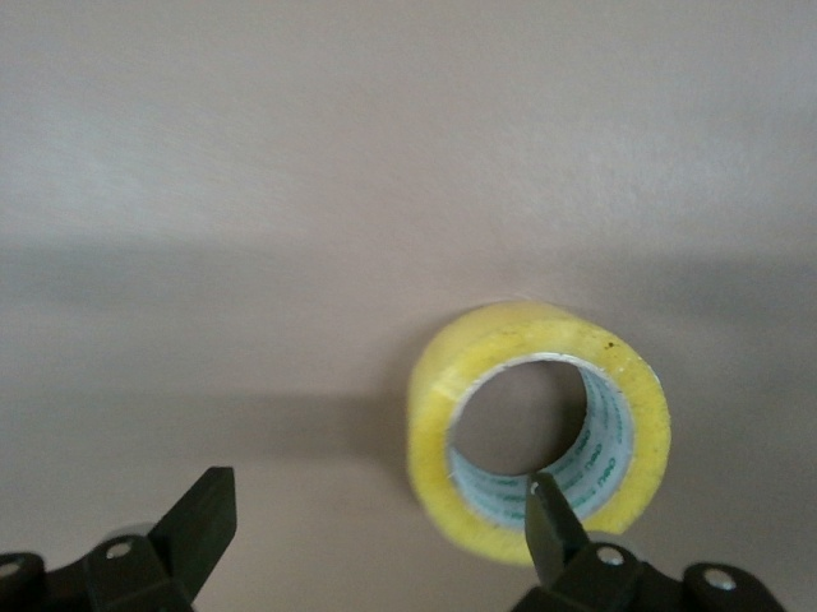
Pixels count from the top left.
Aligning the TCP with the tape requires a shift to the right.
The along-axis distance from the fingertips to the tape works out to 5 cm.
